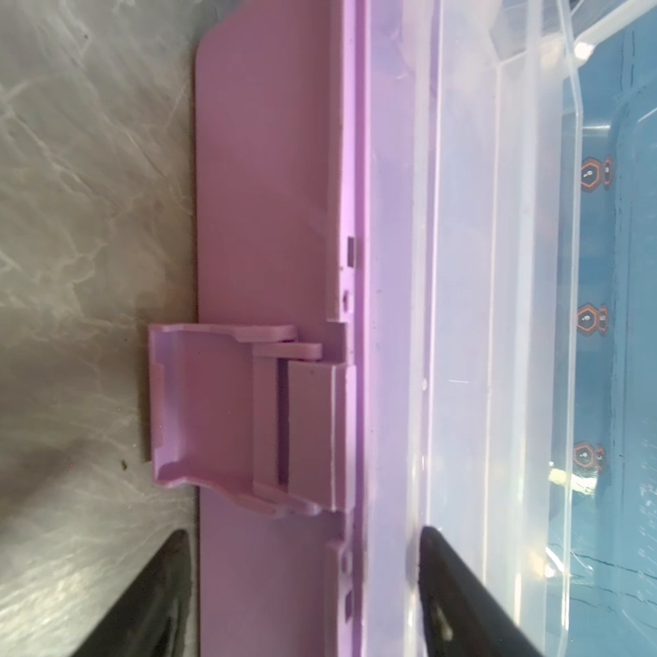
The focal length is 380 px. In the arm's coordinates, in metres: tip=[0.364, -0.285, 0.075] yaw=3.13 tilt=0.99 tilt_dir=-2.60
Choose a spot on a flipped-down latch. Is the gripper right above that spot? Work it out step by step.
Flipped-down latch: at (203, 405)
Where the gripper would land: (301, 552)
Offset right in the image ≈ 0.003 m
Offset up in the image ≈ 0.030 m
Image right, in the arm's axes = (cos(yaw), sin(yaw)) = (cos(3.13), sin(3.13)) = (-1.000, 0.012)
Image up, in the arm's axes = (-sin(yaw), cos(yaw)) = (-0.012, -1.000)
Move = offset right * image right + offset up * image up = 0.003 * (-1.000, 0.012) + 0.030 * (-0.012, -1.000) = (-0.003, -0.030) m
Goal = tip + move = (0.364, -0.285) + (-0.003, -0.030) = (0.361, -0.315) m
Length of the move = sqrt((-0.003)^2 + (-0.030)^2) = 0.030 m
Lined up (within 0.02 m)? 0.030 >= 0.02, so no
